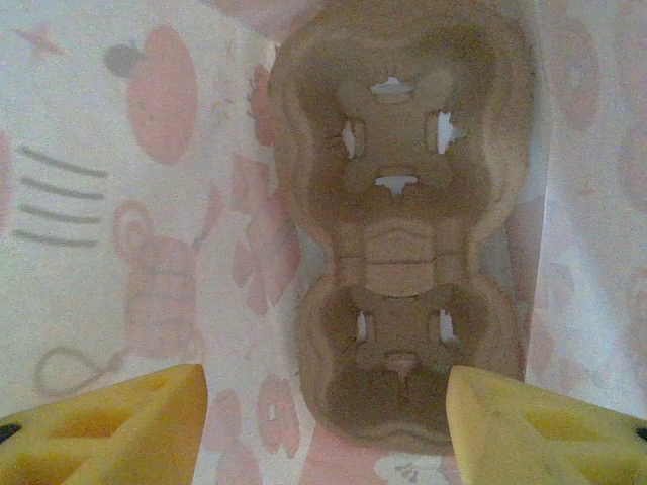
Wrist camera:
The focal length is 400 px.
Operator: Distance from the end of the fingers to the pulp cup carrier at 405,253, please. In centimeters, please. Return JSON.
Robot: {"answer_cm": 10.2}
